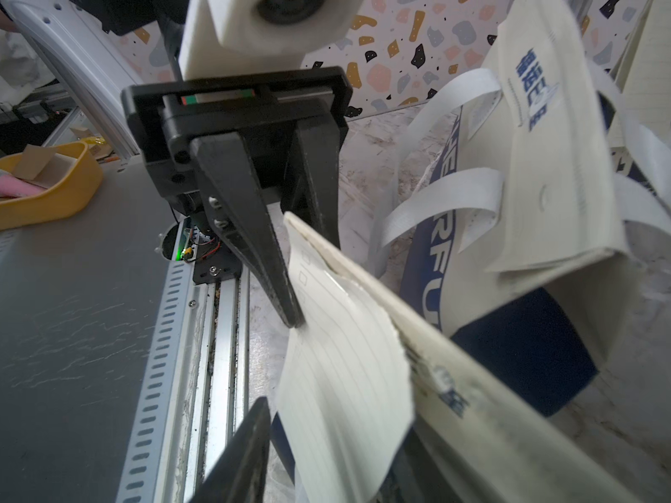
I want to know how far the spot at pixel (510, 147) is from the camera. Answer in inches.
5.1 in.
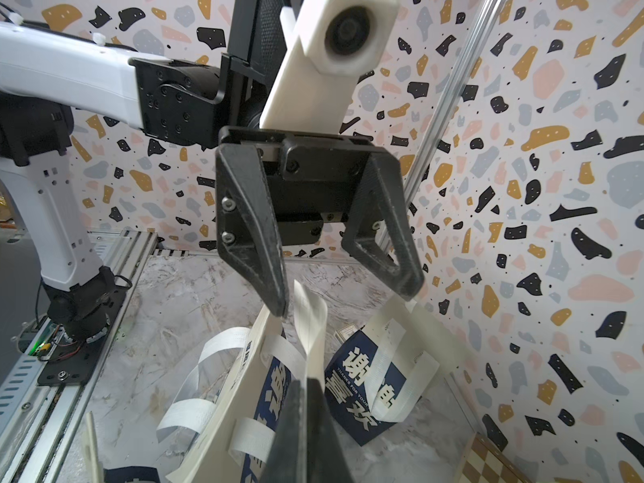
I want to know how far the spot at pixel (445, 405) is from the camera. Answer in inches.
23.3 in.
